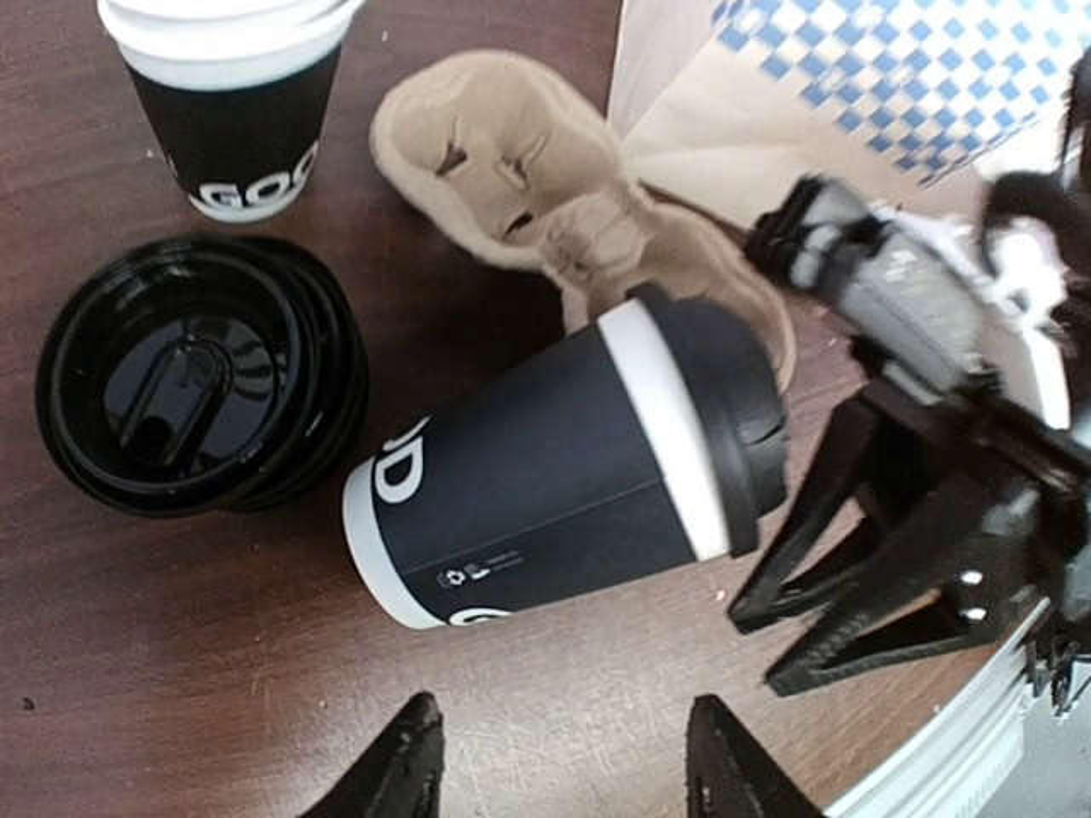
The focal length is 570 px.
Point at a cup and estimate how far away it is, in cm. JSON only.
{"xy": [619, 460], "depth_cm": 13.8}
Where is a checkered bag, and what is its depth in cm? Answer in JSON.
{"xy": [883, 94], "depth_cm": 20.3}
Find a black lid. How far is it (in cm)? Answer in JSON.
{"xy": [191, 370], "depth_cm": 15.2}
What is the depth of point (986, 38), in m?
0.16
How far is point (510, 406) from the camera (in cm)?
15.3
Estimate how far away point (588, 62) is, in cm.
31.3
